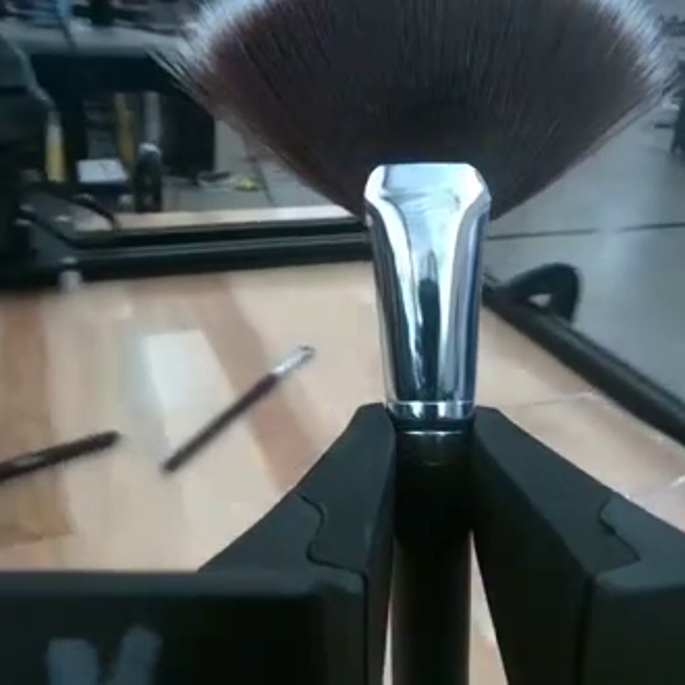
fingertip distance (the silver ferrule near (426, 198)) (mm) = 38
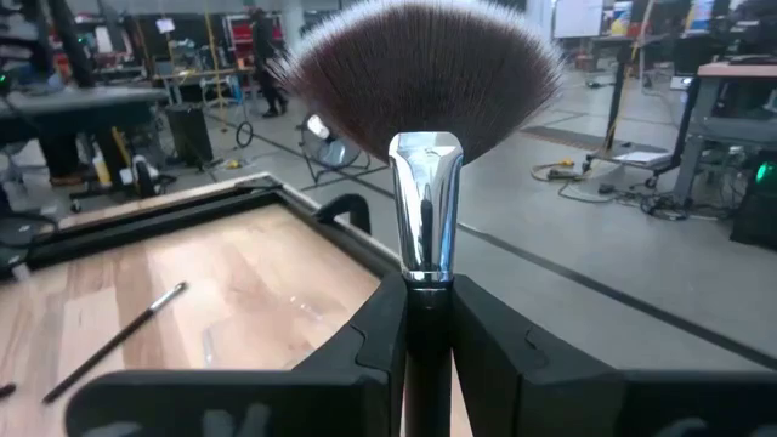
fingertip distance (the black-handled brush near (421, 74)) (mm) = 55
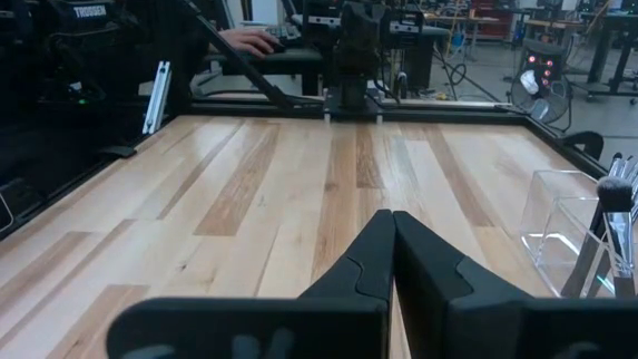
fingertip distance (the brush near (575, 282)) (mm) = 274
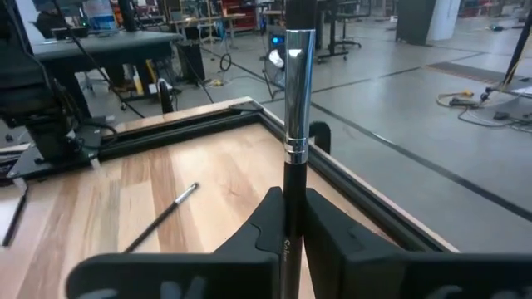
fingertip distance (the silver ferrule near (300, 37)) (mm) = 60
